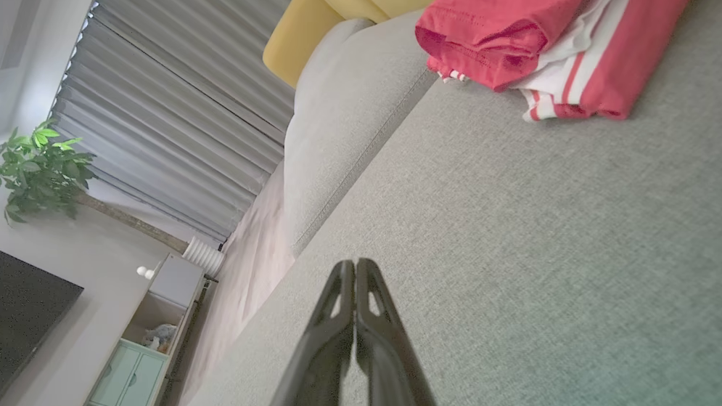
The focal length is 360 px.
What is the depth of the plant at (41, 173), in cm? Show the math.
Actual size ≈ 69.4 cm
Edges: (37, 126), (45, 213)
Size in the image = √((45 − 37)² + (213 − 126)²) = 87 px
Depth = focal length × actual size / size in the image = 360 × 69.4 / 87 = 287.2 cm
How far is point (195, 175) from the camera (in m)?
3.68
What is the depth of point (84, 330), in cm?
236.9
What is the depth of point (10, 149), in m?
2.64
